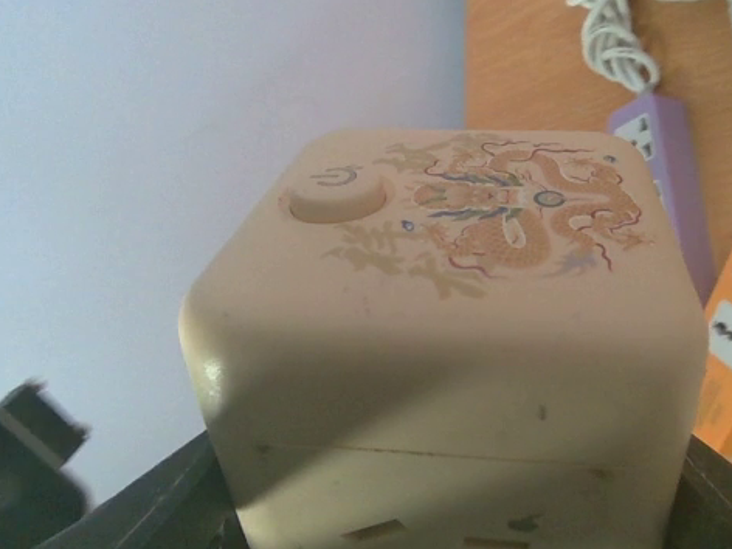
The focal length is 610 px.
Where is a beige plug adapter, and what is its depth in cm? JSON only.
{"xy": [445, 335], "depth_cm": 5.9}
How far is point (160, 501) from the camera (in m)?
0.064
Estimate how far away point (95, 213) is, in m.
0.585
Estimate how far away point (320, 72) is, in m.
0.699
